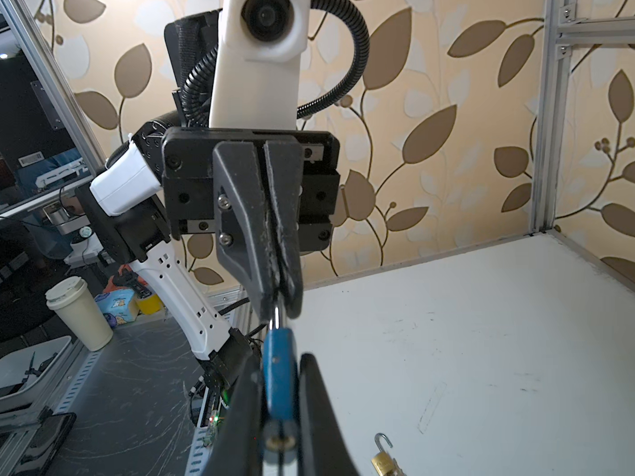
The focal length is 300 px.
Euclidean distance, fingertips → the blue padlock at pixel (278, 380)?
Answer:
1.8cm away.
